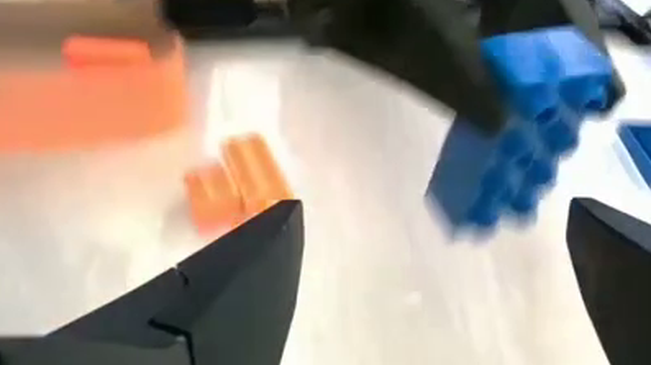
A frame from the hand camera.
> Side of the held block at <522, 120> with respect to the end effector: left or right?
right
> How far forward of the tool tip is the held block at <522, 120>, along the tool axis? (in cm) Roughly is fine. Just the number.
3
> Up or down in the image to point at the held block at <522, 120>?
up
